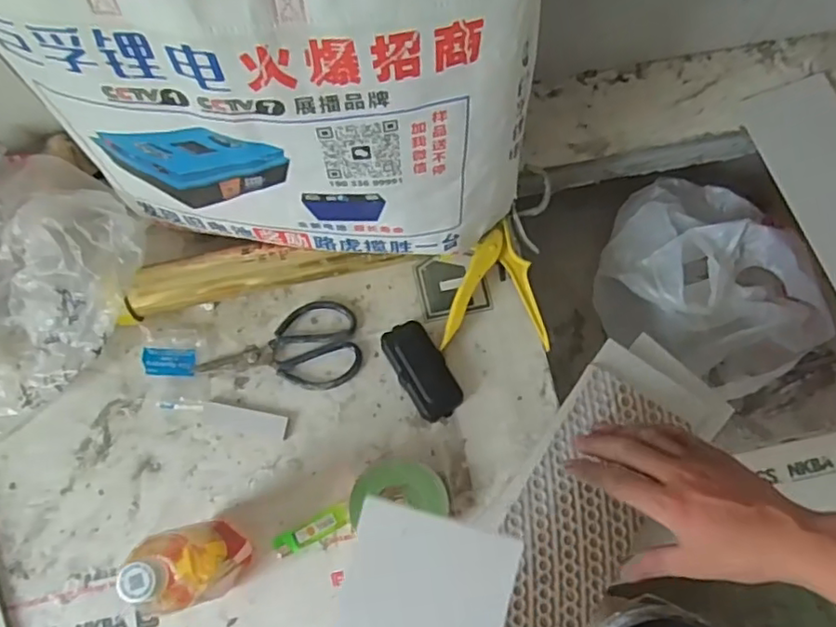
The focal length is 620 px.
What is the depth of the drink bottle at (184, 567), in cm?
54.4
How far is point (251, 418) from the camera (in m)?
0.659
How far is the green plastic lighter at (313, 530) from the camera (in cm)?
63.4
